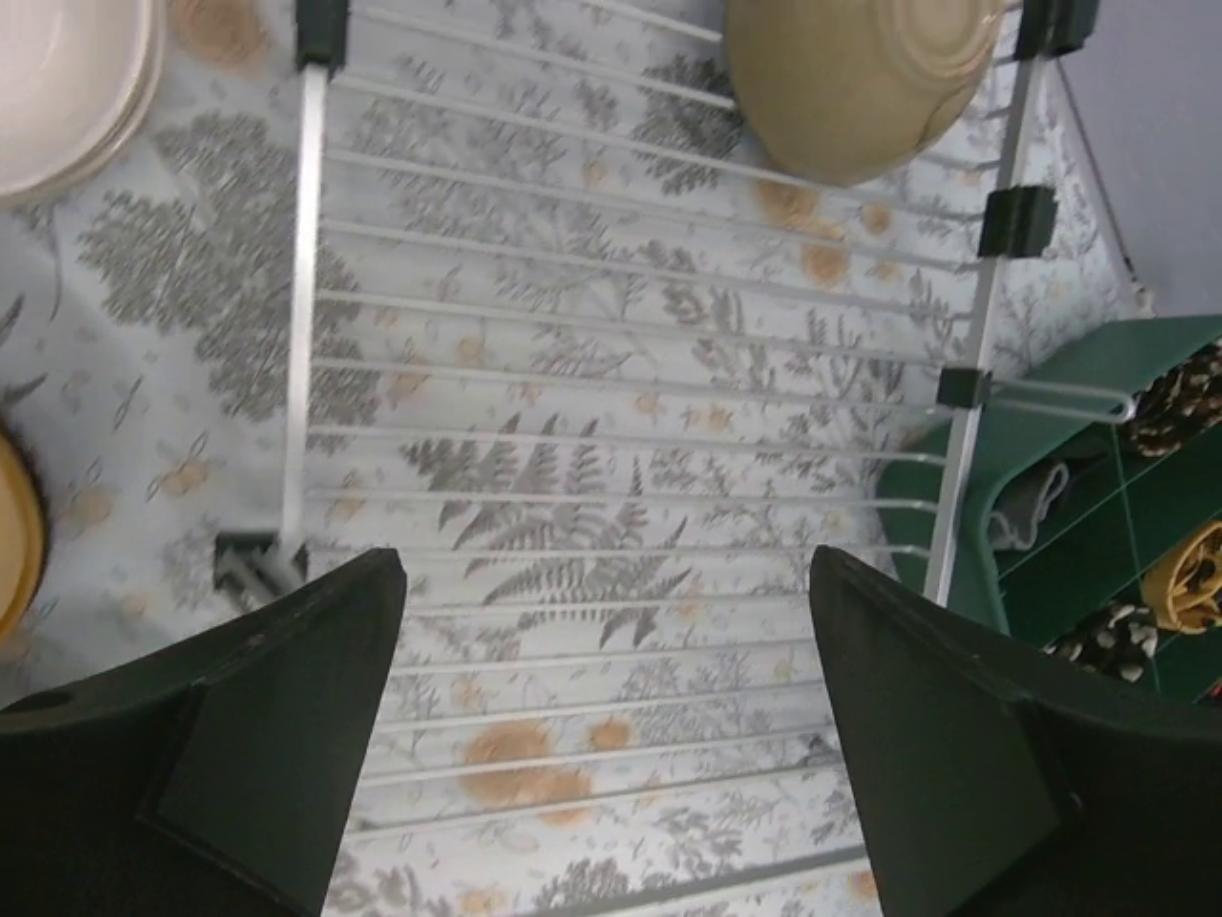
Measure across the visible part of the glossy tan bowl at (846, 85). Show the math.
Actual span ≈ 9.0 cm
Edge pixels: (736, 92), (974, 92)
Span in pixels = 974 - 736 = 238 px
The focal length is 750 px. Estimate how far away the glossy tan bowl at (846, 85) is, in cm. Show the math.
Distance = focal length × actual span / span in pixels = 750 × 9.0 / 238 = 28.4 cm
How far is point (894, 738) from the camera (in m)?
0.104
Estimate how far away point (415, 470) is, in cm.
32.5
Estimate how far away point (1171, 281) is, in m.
0.487
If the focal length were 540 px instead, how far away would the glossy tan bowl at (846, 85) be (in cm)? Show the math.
Distance = focal length × actual span / span in pixels = 540 × 9.0 / 238 = 20.4 cm
